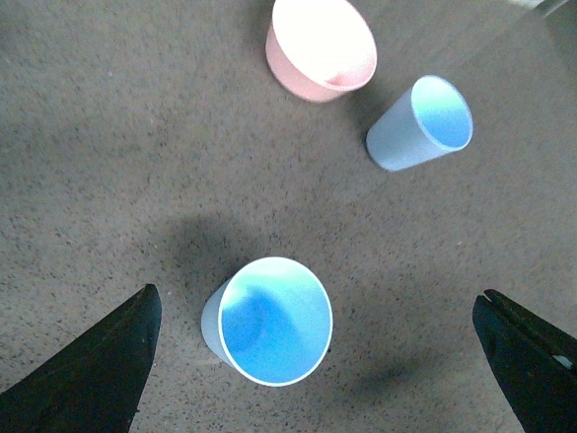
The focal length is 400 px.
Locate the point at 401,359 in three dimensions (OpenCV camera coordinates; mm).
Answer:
(105, 132, 365)

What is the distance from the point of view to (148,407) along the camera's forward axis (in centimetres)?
26.1

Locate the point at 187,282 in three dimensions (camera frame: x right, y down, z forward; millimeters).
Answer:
(-77, 51, 299)

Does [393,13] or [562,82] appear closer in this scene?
[393,13]

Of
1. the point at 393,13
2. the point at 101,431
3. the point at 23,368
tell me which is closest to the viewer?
the point at 101,431

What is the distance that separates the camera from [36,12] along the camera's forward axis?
31.2 cm

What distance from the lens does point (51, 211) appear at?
0.894 ft

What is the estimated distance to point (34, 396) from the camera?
0.06 metres

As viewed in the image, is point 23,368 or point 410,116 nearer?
point 23,368

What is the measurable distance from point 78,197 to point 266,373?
0.18 meters

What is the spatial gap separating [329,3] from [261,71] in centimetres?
9.6

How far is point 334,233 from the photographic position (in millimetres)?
374

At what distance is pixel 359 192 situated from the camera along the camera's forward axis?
0.40 meters

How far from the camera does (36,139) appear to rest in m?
0.28

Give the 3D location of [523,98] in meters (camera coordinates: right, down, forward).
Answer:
(0.364, -0.184, 0.615)

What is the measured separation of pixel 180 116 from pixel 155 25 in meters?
0.10

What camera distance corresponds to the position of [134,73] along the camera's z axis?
336 millimetres

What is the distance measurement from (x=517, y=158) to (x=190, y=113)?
459 mm

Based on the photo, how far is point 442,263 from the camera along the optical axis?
1.400 feet

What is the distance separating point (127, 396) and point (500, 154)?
1.884 ft

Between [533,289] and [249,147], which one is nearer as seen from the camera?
[249,147]

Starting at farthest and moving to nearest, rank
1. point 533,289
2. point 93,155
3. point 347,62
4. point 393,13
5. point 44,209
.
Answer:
point 393,13, point 533,289, point 347,62, point 93,155, point 44,209

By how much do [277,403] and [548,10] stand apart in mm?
854
